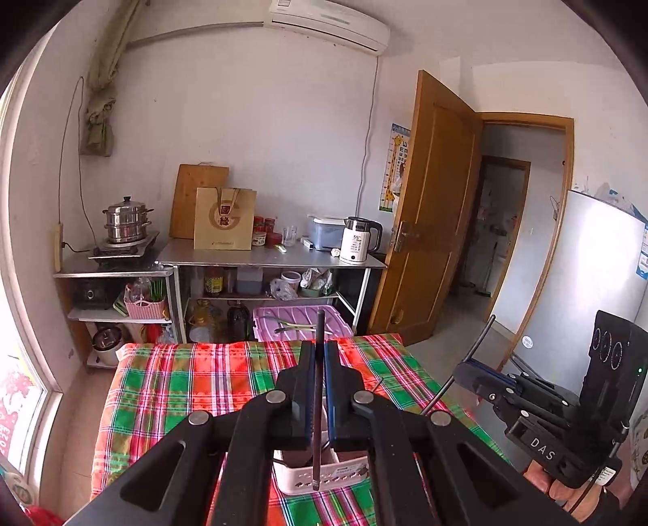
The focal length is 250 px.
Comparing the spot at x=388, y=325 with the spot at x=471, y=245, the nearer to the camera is the spot at x=388, y=325.
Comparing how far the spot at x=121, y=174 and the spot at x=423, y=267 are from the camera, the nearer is the spot at x=121, y=174.
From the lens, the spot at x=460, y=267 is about 3.1 meters away.
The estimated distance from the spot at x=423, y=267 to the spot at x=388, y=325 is 0.5 meters.
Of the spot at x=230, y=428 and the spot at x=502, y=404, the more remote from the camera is the spot at x=502, y=404.
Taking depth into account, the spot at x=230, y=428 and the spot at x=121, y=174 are 1.7 meters apart.
